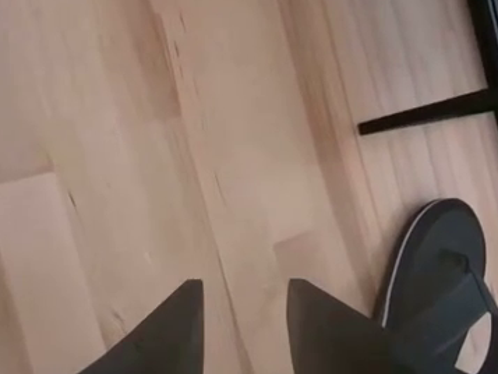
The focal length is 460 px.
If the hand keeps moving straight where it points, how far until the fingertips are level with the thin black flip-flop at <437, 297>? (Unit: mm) 212 millimeters.
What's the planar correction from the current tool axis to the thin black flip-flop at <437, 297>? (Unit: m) Right: 0.167 meters, then down: 0.129 meters.
